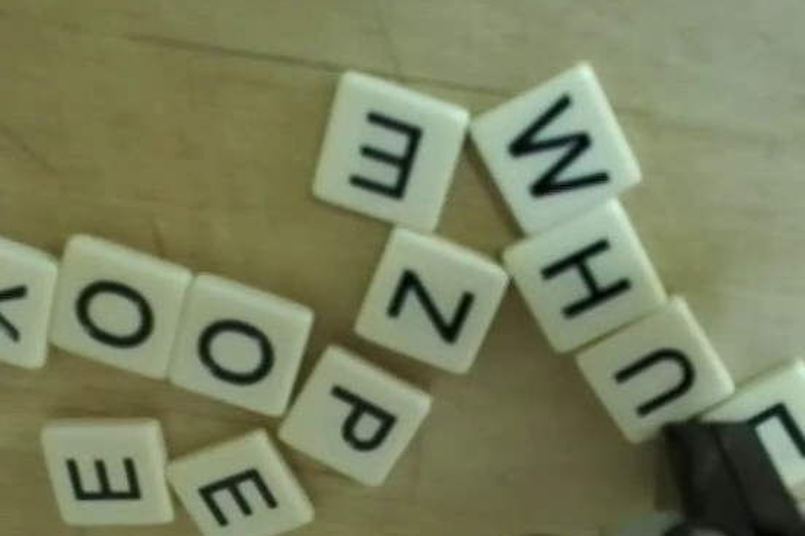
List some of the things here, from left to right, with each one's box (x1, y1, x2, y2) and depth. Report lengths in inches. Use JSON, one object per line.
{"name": "white letter tile", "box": [41, 419, 174, 526], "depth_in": 6.9}
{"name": "white letter tile", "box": [50, 234, 191, 379], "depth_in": 6.4}
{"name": "white letter tile", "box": [168, 274, 314, 417], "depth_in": 6.4}
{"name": "white letter tile", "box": [279, 347, 432, 486], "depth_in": 6.6}
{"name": "white letter tile", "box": [312, 71, 470, 232], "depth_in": 5.9}
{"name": "white letter tile", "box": [354, 229, 509, 373], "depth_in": 6.3}
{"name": "white letter tile", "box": [470, 63, 642, 234], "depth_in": 5.9}
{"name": "white letter tile", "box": [502, 200, 666, 352], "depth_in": 6.2}
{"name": "white letter tile", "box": [576, 297, 734, 443], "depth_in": 6.4}

